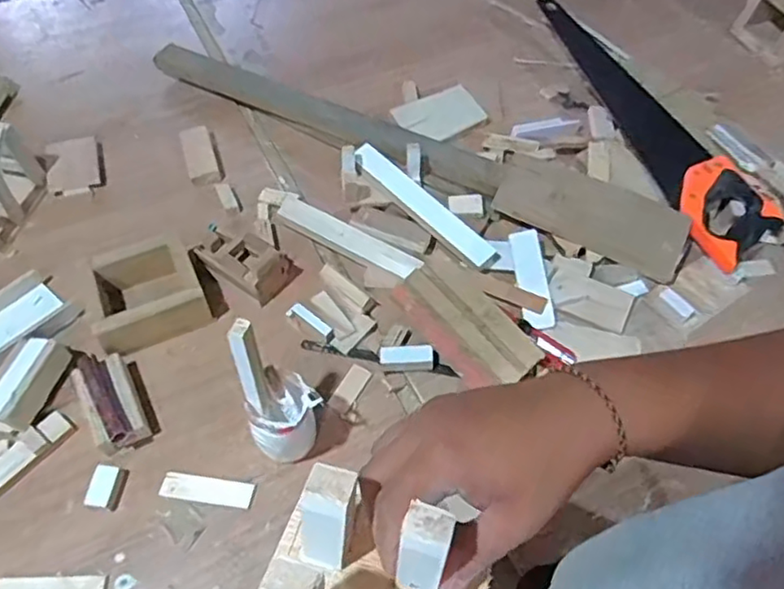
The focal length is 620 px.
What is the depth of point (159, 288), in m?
0.68
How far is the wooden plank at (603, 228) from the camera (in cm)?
76.9
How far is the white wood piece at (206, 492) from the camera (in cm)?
61.3
